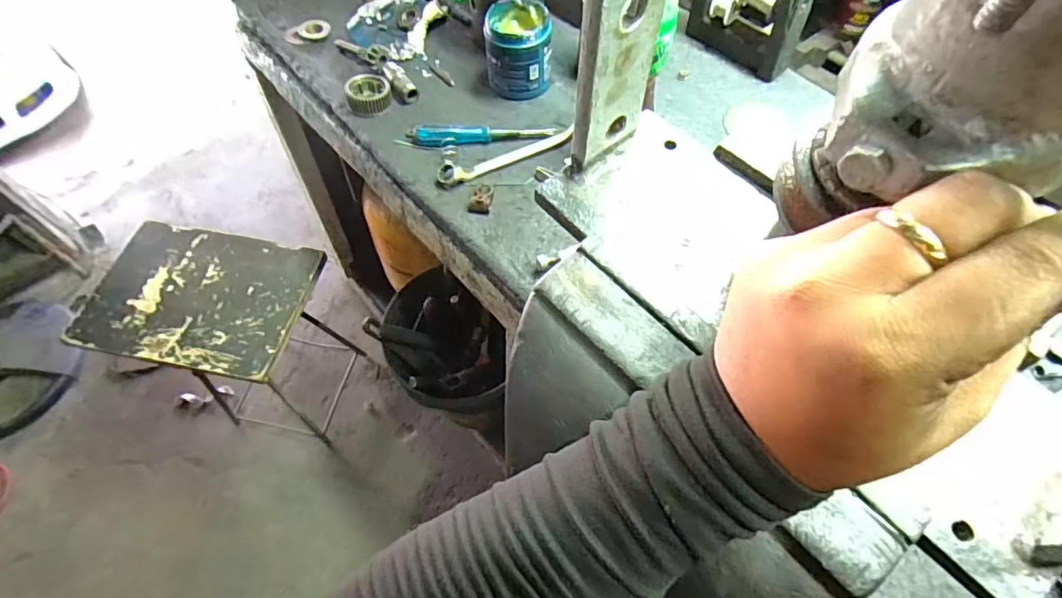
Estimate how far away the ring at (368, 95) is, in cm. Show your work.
Endpoints: (345, 95), (392, 95)
Physical size ≈ 6.8 cm
Size in pixels = 392 - 345 = 47 px
Focal length ≈ 520 px
Distance from the camera = focal length × physical size / size in pixels = 520 × 6.8 / 47 = 75.2 cm
